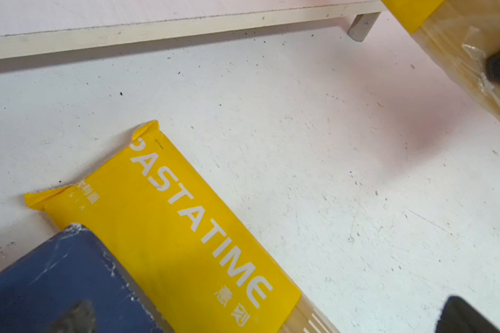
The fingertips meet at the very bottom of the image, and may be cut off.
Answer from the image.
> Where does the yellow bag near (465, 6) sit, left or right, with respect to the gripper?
right
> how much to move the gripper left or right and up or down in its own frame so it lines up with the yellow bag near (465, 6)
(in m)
right: 0.139 / up: 0.049
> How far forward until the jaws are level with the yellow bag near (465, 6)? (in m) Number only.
0.179
